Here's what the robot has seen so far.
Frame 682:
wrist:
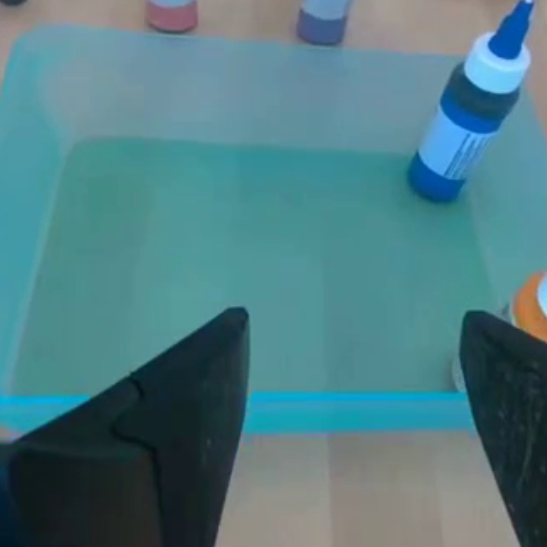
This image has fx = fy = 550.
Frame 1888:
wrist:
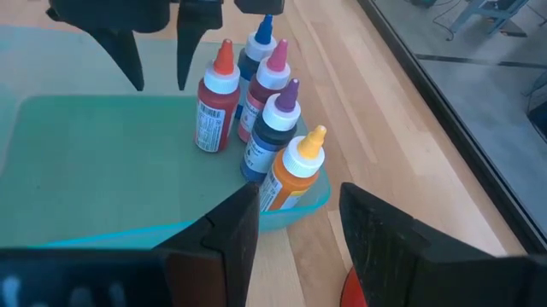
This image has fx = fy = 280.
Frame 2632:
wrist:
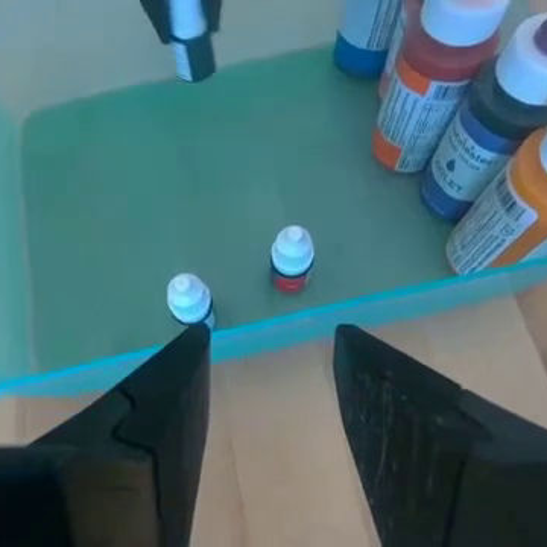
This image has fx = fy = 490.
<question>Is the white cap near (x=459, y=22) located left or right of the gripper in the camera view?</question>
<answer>right</answer>
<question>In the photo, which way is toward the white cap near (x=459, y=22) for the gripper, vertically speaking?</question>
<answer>up</answer>
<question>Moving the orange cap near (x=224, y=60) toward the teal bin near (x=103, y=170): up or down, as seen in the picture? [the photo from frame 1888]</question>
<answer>down</answer>
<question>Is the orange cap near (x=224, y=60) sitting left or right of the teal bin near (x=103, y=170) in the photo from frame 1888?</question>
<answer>right</answer>
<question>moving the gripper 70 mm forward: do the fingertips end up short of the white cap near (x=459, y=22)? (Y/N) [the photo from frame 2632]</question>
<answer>Y</answer>
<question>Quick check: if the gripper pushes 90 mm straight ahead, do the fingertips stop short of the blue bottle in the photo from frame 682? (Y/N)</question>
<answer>Y</answer>
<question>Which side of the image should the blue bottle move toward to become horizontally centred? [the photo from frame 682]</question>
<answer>left</answer>
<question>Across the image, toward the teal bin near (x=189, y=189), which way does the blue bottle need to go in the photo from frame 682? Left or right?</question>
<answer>left</answer>
